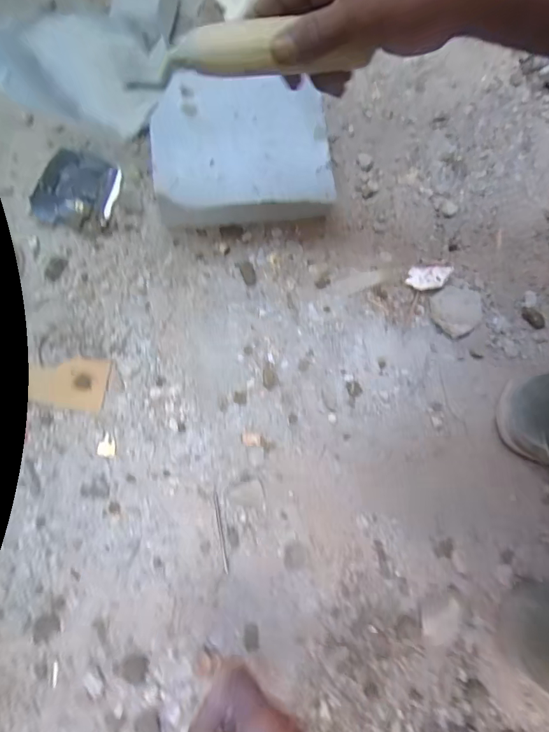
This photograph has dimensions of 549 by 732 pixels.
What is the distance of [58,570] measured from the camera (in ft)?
1.366

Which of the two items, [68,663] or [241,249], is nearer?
[68,663]

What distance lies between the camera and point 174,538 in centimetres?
43.6

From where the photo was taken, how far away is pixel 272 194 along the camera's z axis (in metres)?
0.477

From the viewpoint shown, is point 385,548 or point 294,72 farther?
point 385,548

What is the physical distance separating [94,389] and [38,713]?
28.9cm

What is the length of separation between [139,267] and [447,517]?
434mm

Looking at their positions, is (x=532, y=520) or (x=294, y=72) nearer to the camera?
(x=294, y=72)

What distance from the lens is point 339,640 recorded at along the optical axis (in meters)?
0.419

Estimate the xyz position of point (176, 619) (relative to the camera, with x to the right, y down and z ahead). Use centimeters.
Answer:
(-9.2, 23.9, 41.7)

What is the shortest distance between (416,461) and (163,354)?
297 mm

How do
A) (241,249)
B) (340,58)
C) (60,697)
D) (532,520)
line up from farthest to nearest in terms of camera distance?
(241,249) > (532,520) > (60,697) > (340,58)

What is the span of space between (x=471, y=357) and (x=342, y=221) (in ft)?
0.726

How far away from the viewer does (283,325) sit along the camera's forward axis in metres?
0.503

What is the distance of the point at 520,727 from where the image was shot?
0.401 metres

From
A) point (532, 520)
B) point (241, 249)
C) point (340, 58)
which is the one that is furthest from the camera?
point (241, 249)

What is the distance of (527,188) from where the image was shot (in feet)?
1.819

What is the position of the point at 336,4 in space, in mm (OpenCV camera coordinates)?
(39, -225, 274)

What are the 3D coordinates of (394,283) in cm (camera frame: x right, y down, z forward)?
(14.1, -9.7, 52.0)

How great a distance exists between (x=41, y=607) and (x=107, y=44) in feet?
1.553

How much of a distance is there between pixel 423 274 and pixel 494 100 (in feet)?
0.907

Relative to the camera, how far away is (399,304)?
508 millimetres

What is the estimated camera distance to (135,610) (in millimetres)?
414
